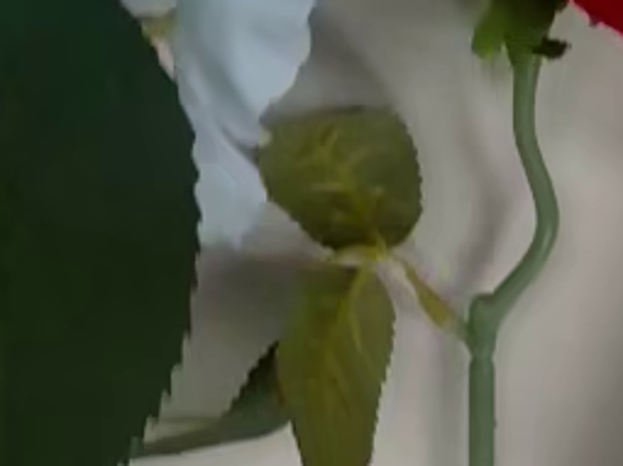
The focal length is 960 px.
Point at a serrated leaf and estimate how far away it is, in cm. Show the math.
Position in the image: (348, 174)
Edge pixels: (335, 111), (346, 248)
Size in pixels = √((346 − 335)² + (248 − 111)²) = 137 px
Physical size ≈ 3.0 cm
Distance from the camera = focal length × physical size ÷ size in pixels = 960 × 3.0 ÷ 137 = 21.0 cm
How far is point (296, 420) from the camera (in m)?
0.164
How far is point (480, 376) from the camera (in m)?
0.213
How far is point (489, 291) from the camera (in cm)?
21.1
